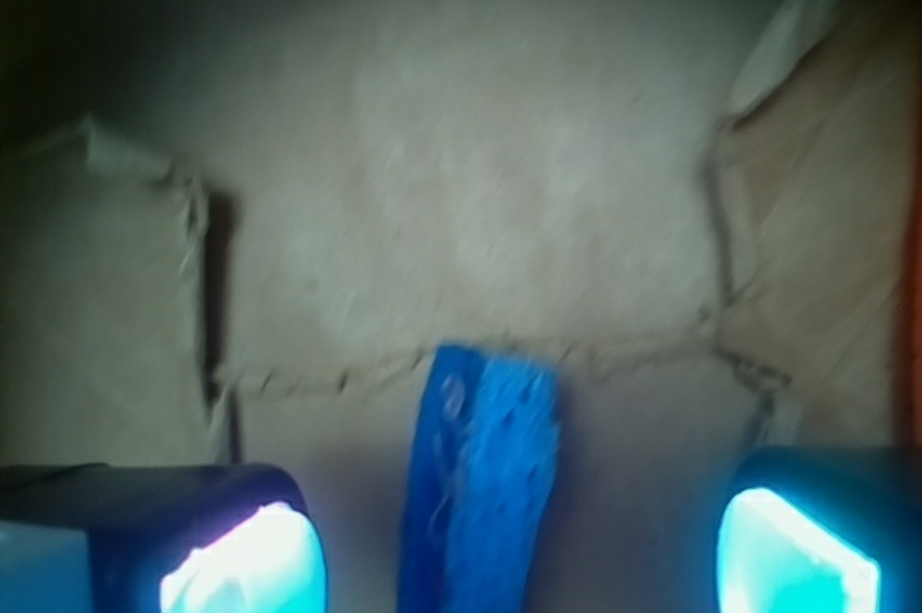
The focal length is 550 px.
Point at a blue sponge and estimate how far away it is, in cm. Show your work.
Pixel: (485, 439)
Endpoints: (404, 518), (534, 539)
Size in the image = sqrt((534 - 404)^2 + (539 - 518)^2) = 132 px
True size ≈ 2.0 cm
Distance from the camera = focal length * true size / size in the image = 550 * 2.0 / 132 = 8.3 cm
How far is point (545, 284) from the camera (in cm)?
10.3
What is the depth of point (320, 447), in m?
0.11
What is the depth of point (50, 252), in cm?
11.2
